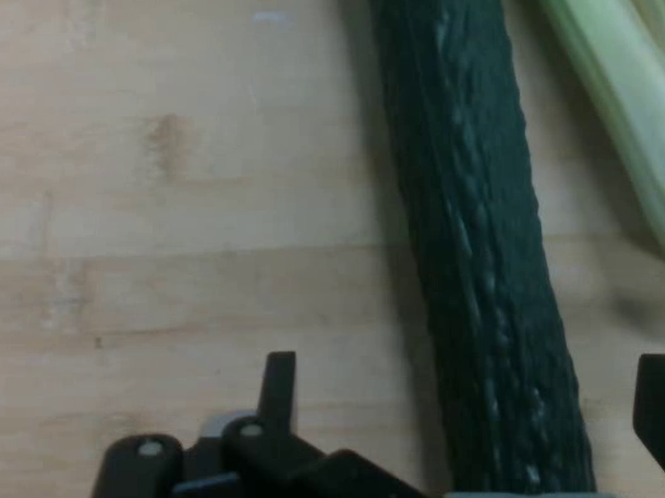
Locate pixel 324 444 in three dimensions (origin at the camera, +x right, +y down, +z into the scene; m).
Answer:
(-0.002, 0.056, 0.220)

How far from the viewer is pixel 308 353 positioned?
0.23m

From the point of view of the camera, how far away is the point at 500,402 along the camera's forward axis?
0.618ft

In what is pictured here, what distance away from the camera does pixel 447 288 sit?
0.661 feet

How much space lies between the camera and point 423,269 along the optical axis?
0.21 meters

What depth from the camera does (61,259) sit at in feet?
0.78

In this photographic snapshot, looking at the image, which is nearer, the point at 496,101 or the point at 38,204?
the point at 496,101

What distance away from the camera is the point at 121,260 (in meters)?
0.24

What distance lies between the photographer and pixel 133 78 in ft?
0.82

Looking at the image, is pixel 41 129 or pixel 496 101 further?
pixel 41 129

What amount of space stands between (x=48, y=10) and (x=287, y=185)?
0.340 feet

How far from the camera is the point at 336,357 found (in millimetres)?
225

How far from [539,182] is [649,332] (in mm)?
54

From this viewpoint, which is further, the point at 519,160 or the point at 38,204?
the point at 38,204

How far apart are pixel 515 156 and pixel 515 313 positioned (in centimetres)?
4.3

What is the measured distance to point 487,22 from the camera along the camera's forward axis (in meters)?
0.21

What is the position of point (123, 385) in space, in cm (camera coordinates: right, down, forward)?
(-6.2, 4.0, 22.8)

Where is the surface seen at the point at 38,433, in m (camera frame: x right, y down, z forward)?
(-0.086, 0.054, 0.227)

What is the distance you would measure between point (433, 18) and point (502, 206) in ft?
0.18

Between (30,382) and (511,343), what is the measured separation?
0.14 meters

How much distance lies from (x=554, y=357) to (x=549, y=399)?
11 millimetres
